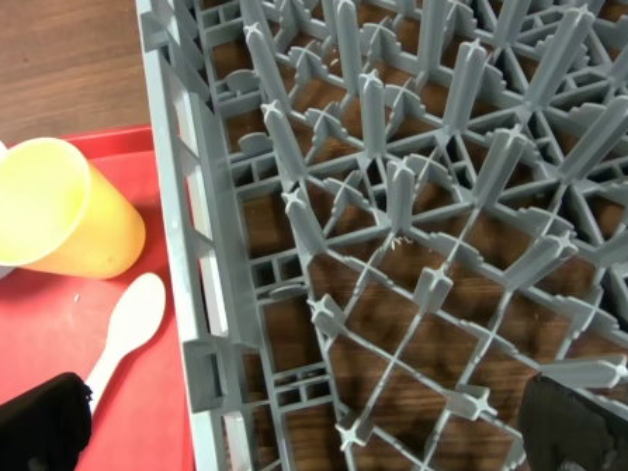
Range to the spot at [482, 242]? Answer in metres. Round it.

~0.29 metres.

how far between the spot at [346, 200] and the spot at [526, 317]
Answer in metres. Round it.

~0.13 metres.

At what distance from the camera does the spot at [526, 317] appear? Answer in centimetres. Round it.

~27 centimetres.

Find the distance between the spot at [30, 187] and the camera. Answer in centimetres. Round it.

~28 centimetres.

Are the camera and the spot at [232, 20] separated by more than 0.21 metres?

Yes.

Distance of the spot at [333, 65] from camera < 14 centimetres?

No.

